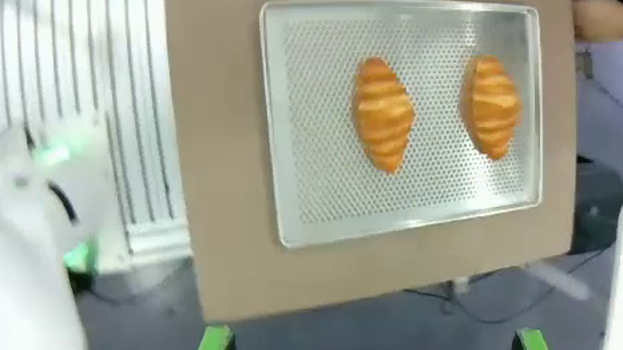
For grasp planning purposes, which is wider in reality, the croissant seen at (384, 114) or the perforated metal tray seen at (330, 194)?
The perforated metal tray
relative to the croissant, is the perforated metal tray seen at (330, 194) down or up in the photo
Down
